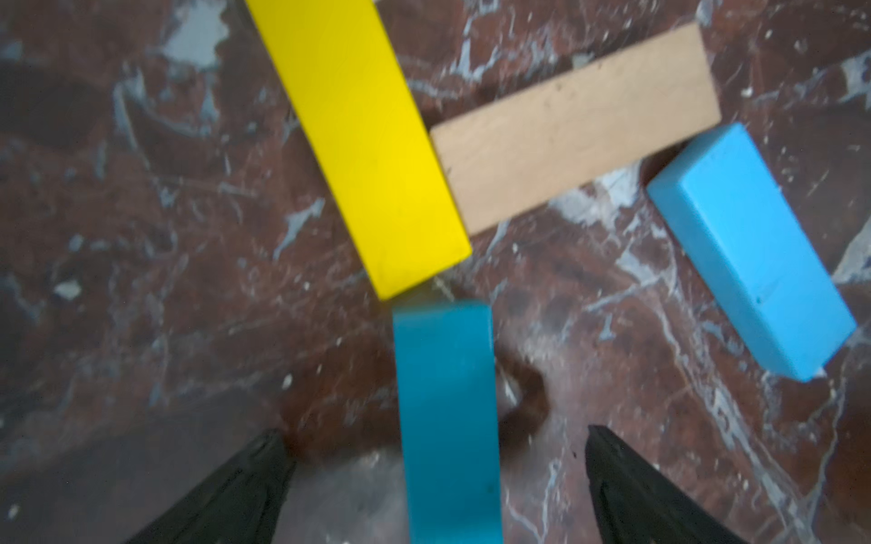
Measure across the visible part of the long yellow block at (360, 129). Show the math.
Real span ≈ 3.0 cm
Edges: (313, 151), (415, 105)
Apparent span = √((415 − 313)² + (151 − 105)²) = 112 px
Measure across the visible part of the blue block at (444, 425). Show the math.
Real span ≈ 2.9 cm
Edges: (401, 428), (497, 422)
Apparent span = √((497 − 401)² + (428 − 422)²) = 96 px
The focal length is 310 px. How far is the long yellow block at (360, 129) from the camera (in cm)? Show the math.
Distance from the camera = focal length × real span ÷ apparent span = 310 × 3.0 ÷ 112 = 8.3 cm
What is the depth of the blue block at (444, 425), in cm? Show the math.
Distance from the camera = focal length × real span ÷ apparent span = 310 × 2.9 ÷ 96 = 9.4 cm
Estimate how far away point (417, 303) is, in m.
0.102
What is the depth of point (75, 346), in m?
0.089
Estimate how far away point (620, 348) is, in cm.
11.4
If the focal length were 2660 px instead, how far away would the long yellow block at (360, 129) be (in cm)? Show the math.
Distance from the camera = focal length × real span ÷ apparent span = 2660 × 3.0 ÷ 112 = 71.2 cm
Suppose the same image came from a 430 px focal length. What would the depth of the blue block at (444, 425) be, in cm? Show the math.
Distance from the camera = focal length × real span ÷ apparent span = 430 × 2.9 ÷ 96 = 13.0 cm
